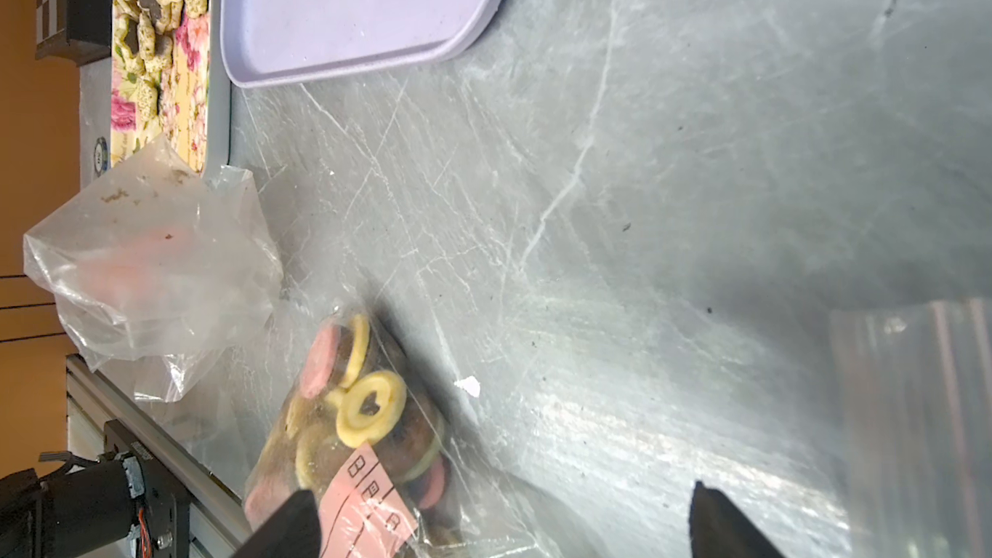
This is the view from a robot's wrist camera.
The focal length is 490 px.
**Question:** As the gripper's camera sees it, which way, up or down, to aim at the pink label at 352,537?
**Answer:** Down.

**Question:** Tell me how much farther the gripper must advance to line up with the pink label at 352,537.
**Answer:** 5.2 cm.

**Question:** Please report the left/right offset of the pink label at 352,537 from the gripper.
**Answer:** Left by 5.8 cm.

